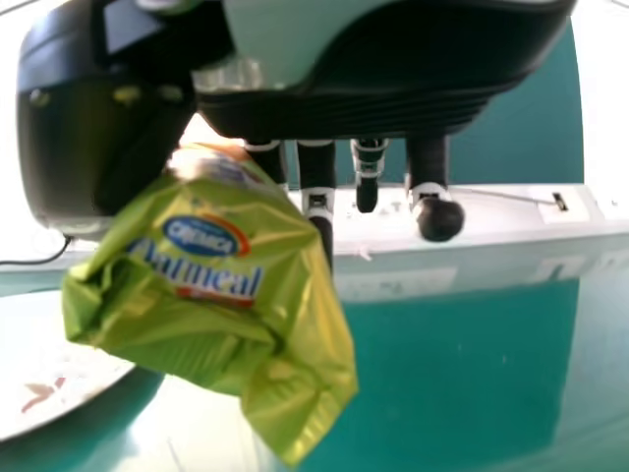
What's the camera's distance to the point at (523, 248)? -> Estimated at 53.8 cm.
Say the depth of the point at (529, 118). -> I'd estimate 64.9 cm.
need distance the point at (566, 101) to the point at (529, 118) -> About 10.9 cm, straight-line.
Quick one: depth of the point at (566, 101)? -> It's about 65.1 cm away.
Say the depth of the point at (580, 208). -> Depth: 62.0 cm.
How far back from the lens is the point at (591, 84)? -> It's 66.4 cm away.
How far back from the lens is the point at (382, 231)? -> Depth: 57.0 cm.
